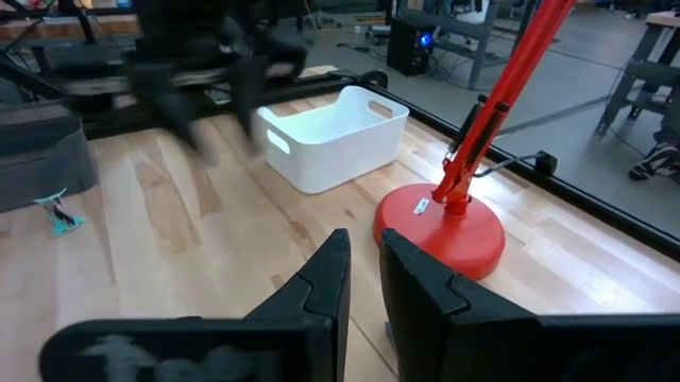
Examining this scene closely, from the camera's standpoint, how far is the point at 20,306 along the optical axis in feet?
1.02

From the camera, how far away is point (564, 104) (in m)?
3.13

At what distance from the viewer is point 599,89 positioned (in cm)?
347.6

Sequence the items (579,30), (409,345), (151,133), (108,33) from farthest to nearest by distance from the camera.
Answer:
(579,30)
(108,33)
(151,133)
(409,345)

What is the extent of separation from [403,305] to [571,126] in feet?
10.69

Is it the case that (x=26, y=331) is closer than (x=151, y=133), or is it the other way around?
(x=26, y=331)

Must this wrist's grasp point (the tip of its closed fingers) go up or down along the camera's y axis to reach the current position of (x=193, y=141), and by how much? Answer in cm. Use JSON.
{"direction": "up", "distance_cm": 5.3}

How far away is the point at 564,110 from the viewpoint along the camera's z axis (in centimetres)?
299.5

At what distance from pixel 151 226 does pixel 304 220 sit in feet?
0.59

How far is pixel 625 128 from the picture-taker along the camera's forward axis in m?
2.73

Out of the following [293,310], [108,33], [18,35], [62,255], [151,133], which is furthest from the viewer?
[108,33]

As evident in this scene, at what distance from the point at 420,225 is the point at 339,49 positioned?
165.92 inches

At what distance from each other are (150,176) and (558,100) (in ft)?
12.00

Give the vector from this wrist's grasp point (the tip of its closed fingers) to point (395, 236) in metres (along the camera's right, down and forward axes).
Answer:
(0.007, -0.004, -0.005)

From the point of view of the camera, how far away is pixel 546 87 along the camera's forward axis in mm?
3490

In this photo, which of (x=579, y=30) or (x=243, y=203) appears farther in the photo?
(x=579, y=30)

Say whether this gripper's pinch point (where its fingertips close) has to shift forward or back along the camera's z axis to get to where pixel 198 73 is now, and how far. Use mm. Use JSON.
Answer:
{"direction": "forward", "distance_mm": 167}

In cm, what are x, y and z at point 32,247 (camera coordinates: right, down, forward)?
(-32.9, 6.4, 37.0)

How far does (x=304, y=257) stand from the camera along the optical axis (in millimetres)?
376

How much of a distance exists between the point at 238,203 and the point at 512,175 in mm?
404

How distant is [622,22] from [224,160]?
23.071 feet

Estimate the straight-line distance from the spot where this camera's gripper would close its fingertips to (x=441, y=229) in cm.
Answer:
29.1

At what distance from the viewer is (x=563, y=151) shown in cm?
239.8

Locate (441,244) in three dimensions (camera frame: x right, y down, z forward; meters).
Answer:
(0.108, 0.058, 0.362)

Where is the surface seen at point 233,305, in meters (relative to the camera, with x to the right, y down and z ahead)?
(-0.098, 0.109, 0.324)

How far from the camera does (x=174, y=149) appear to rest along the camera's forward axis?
55.2cm

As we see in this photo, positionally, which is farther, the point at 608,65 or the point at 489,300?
the point at 608,65
